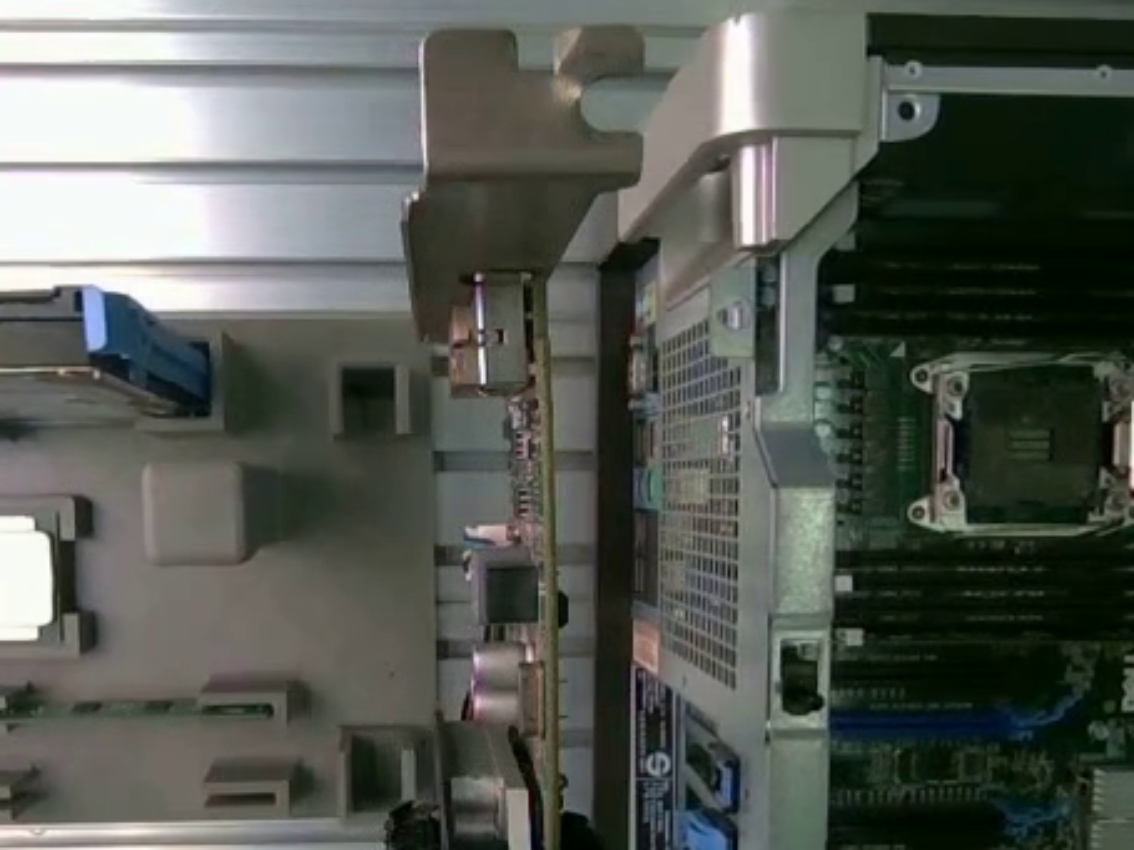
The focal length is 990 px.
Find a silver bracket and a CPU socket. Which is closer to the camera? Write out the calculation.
Silver bracket: pixel (517, 165), depth ~ 11.4 cm
CPU socket: pixel (1028, 427), depth ~ 40.0 cm
Compare the depths: 11.4 < 40.0
Closer: silver bracket
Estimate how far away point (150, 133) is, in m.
0.401
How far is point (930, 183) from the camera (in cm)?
34.5
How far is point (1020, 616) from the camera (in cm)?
40.4
